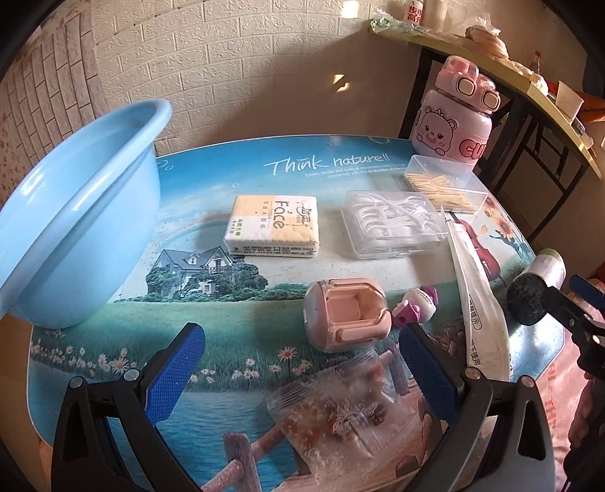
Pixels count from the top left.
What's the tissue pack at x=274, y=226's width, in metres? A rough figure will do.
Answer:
0.06 m.
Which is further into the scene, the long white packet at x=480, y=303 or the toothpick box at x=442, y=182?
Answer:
The toothpick box.
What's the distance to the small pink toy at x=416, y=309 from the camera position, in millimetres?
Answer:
123 mm.
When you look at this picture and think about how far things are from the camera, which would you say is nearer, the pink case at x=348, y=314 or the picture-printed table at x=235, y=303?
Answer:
The pink case.
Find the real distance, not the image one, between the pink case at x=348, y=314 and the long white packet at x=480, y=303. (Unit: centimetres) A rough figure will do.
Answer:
11 cm.
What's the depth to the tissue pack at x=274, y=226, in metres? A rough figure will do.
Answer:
0.15 m.
